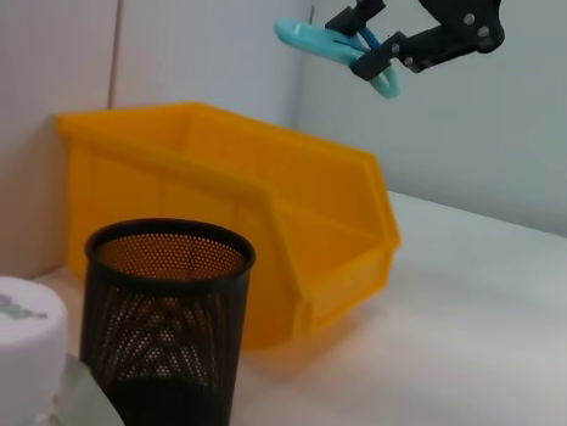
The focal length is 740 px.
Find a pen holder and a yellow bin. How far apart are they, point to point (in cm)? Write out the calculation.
Pen holder: at (168, 317), depth ~ 34.3 cm
Yellow bin: at (231, 206), depth ~ 46.2 cm
Offset in the image plane ~ 4.0 cm
Depth offset = 46.2 - 34.3 = 11.9 cm
Straight-line distance = sqrt(offset in the image plane**2 + depth offset**2) = sqrt(4.0**2 + 11.9**2) = 12.6 cm
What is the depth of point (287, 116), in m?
0.940
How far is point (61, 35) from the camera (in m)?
0.505
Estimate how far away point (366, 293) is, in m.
0.535
